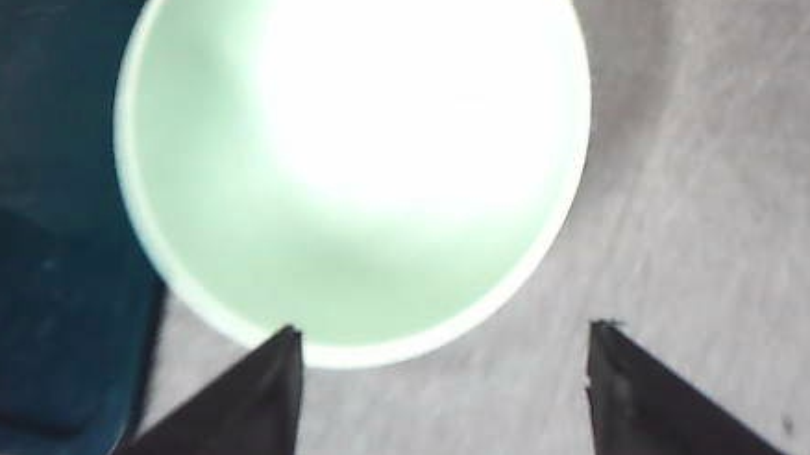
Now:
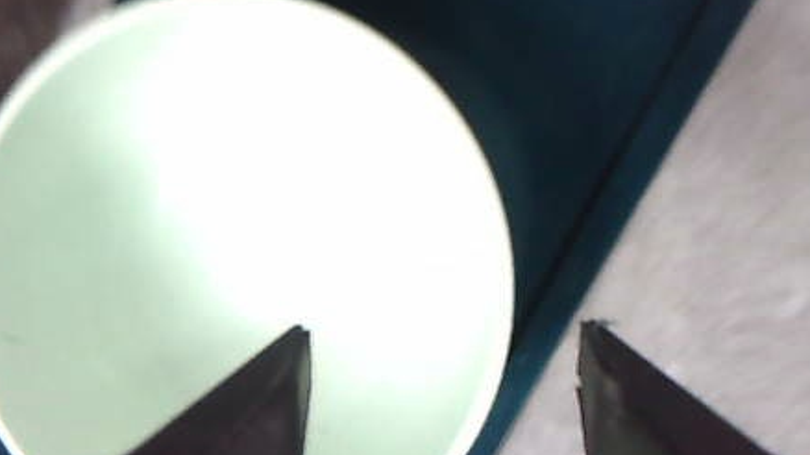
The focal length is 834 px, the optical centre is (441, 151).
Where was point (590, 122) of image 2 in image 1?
out of view
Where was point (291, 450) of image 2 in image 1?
on the gripper
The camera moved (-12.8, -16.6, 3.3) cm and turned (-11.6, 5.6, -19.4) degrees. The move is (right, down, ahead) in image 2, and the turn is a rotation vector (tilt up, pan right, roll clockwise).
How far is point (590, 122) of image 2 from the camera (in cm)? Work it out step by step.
In image 1: out of view, so can't triangulate
Depth by eye: about 23.6 cm
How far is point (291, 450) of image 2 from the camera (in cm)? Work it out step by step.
In image 1: it moves with the camera, so can't triangulate
Depth by eye: about 10.9 cm
